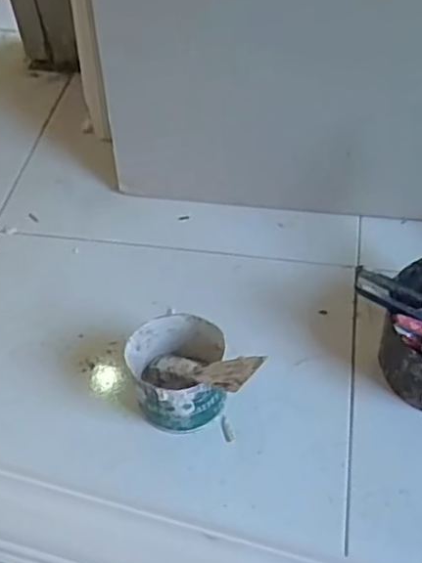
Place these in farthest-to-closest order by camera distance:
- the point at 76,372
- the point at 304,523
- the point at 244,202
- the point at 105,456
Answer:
the point at 244,202, the point at 76,372, the point at 105,456, the point at 304,523

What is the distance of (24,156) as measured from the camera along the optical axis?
1.028 metres

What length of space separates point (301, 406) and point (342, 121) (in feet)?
1.301

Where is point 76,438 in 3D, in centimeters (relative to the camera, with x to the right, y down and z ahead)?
(-14.3, 17.1, 68.9)

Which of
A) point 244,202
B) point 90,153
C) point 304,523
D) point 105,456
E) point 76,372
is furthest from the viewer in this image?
point 90,153

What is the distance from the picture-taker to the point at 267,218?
0.909 meters

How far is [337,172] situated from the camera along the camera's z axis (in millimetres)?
885

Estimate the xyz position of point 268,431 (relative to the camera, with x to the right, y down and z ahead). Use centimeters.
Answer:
(6.3, 16.6, 67.7)

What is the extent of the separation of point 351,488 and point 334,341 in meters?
0.200

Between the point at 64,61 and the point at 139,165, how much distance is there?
0.350 m

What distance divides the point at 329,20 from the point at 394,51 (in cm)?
9.0

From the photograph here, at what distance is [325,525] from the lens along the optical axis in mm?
607

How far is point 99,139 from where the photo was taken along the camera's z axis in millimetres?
1041

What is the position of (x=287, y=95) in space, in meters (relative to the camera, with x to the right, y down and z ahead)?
(0.106, -0.246, 0.875)

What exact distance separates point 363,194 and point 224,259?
0.718ft

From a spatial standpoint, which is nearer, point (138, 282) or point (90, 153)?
point (138, 282)

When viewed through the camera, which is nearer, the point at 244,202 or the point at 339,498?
the point at 339,498

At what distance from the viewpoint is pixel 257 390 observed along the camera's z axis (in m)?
0.718

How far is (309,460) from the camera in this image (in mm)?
656

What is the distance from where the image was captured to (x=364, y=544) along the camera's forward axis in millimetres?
587

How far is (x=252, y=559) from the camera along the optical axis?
58.6 centimetres

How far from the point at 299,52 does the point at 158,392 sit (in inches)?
19.53

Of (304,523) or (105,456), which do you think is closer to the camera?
(304,523)
